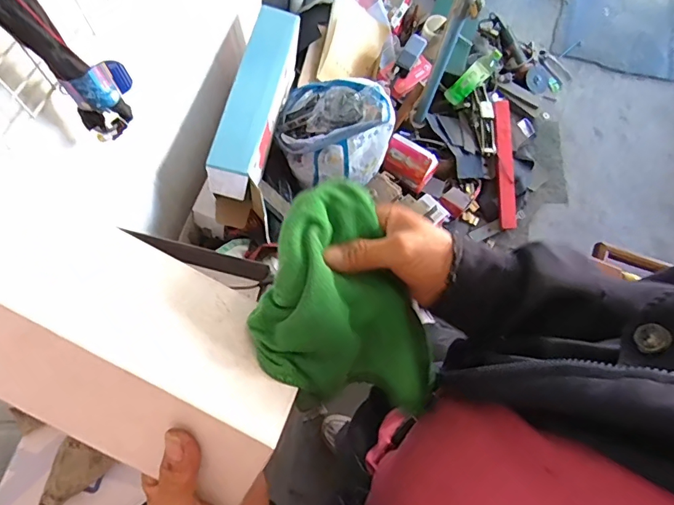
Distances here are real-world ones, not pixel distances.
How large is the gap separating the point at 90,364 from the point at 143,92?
0.707m

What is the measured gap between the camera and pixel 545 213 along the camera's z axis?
5.058ft

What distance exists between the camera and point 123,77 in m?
0.588

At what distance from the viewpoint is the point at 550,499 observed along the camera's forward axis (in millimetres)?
234

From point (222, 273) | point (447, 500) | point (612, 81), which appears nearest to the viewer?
point (447, 500)

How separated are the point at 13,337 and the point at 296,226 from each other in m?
0.196

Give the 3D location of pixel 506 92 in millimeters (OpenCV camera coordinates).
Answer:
(593, -563, 1568)

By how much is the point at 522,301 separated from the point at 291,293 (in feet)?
0.586

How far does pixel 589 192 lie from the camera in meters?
1.559

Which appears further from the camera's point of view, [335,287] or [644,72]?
[644,72]

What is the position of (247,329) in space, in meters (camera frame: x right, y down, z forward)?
(-0.069, 0.058, 0.360)

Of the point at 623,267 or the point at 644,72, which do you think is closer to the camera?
the point at 623,267

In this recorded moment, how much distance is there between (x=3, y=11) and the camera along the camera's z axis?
1.400 feet

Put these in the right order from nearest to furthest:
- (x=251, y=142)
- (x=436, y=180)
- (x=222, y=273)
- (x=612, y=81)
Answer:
1. (x=222, y=273)
2. (x=251, y=142)
3. (x=436, y=180)
4. (x=612, y=81)

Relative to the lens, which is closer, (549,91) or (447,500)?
(447,500)

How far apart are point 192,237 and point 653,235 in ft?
4.740

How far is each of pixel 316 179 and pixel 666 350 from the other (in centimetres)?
95.5

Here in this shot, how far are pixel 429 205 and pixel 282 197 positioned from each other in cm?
43.6

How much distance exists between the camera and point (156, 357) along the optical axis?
0.310 meters

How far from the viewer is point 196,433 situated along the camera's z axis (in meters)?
0.300

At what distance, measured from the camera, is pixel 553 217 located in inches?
60.57

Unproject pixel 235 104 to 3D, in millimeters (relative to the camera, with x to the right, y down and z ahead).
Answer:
(-219, -321, 972)

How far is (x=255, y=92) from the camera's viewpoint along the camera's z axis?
0.987 m
